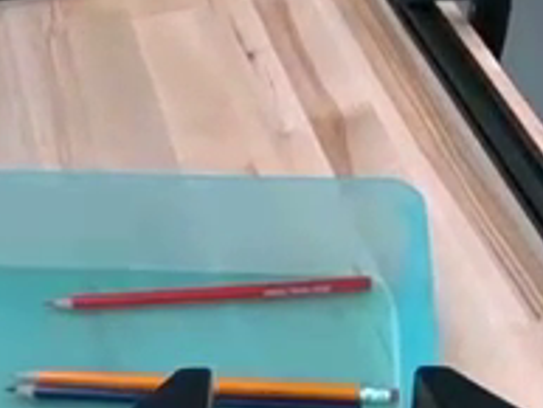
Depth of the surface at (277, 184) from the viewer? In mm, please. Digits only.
470
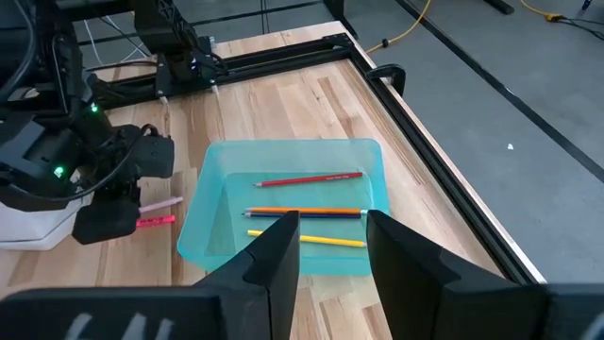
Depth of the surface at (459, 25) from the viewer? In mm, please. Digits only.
2497
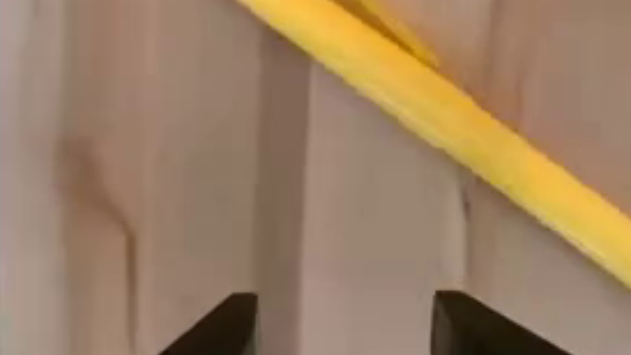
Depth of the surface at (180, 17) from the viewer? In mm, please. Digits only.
170
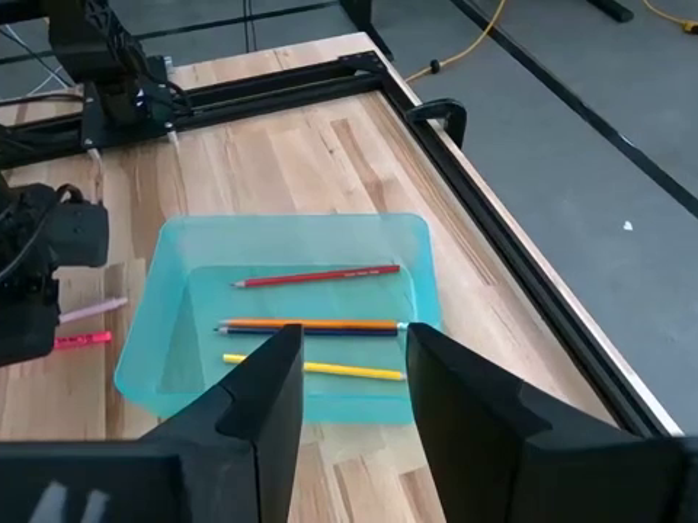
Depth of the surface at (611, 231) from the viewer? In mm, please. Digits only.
1709
